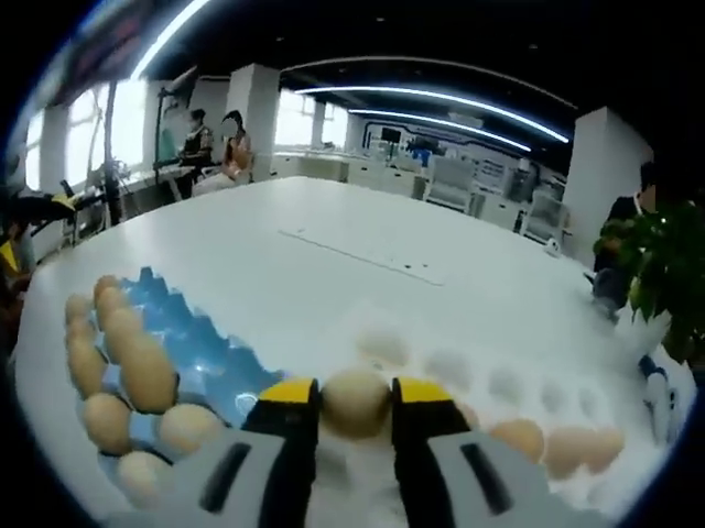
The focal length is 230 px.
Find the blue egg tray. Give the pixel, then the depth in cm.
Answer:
(204, 352), 13.8 cm

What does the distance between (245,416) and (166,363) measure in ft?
0.182

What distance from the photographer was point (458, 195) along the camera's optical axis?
2.079 meters

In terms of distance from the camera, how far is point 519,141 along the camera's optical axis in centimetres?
422.4

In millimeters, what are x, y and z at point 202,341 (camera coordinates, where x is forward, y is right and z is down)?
(143, -117, 53)

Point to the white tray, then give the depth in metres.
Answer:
[485,385], 0.164 metres

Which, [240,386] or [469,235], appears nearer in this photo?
[240,386]

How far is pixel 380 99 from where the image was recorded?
4.941 meters

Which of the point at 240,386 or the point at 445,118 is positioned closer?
the point at 240,386

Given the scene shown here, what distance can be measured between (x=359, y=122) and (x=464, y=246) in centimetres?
644.6

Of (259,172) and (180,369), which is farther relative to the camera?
(259,172)

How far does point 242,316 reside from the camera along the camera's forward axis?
0.205m

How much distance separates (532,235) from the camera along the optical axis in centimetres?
189.4

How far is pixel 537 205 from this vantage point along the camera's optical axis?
69.43 inches

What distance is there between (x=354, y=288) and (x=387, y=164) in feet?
7.936

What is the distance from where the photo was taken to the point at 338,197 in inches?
26.81

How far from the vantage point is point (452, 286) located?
30.8 centimetres

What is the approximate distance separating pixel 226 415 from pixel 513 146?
7.180 meters

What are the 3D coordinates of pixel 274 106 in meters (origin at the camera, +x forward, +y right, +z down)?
(3.435, -1.562, -3.226)
